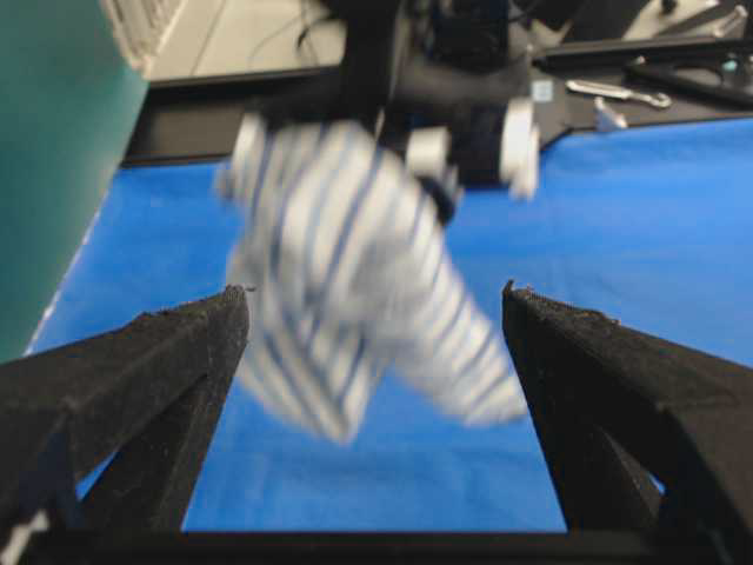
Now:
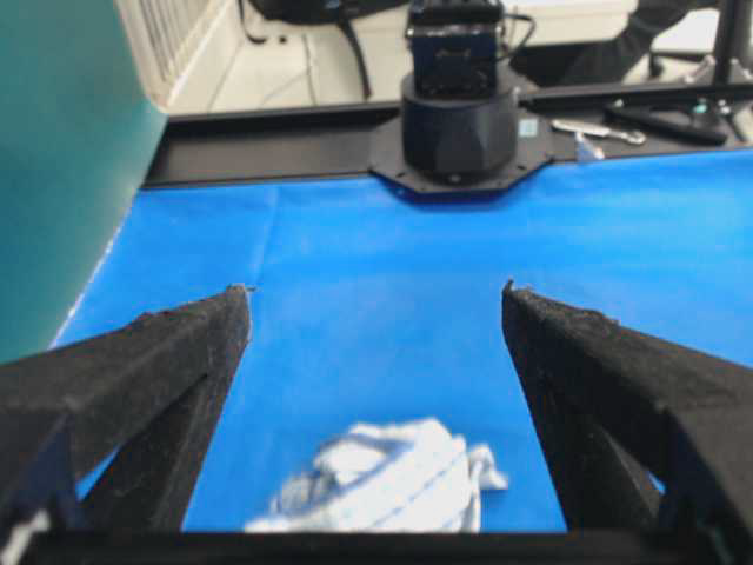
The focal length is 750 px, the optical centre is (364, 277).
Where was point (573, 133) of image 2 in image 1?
[592, 97]
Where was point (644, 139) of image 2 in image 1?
[669, 102]
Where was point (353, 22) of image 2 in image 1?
out of view
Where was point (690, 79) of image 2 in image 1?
[718, 33]
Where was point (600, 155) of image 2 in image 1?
[622, 124]
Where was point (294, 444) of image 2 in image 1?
[291, 470]
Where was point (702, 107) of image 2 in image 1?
[732, 64]
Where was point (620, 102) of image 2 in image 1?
[642, 59]
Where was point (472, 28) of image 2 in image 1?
out of view
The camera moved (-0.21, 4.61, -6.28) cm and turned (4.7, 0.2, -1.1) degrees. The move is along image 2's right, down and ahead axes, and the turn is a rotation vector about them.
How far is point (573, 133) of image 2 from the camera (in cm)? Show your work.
Match in image 1: (592, 97)
Lens distortion: small
Without the rotation = (592, 97) rotated by (-4.7, -0.2, 1.1) degrees = (588, 165)
Shift in y = 165 - 133 = 32 px
Pixels from centre = 165 - 277 = -112 px
Depth = (focal length × move down - pixels from centre × move ahead) / shift = (750 × 4.61 - (-112) × (-6.28)) / 32 = (3457.5 - 703.36) / 32 = 2754.14 / 32 = 86.1 cm
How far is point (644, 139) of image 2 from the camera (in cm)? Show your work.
Match in image 1: (669, 102)
Lens distortion: small
Without the rotation = (669, 102) rotated by (-4.7, -0.2, 1.1) degrees = (664, 172)
Shift in y = 172 - 139 = 33 px
Pixels from centre = 172 - 277 = -105 px
Depth = (focal length × move down - pixels from centre × move ahead) / shift = (750 × 4.61 - (-105) × (-6.28)) / 33 = (3457.5 - 659.4) / 33 = 2798.1 / 33 = 84.8 cm
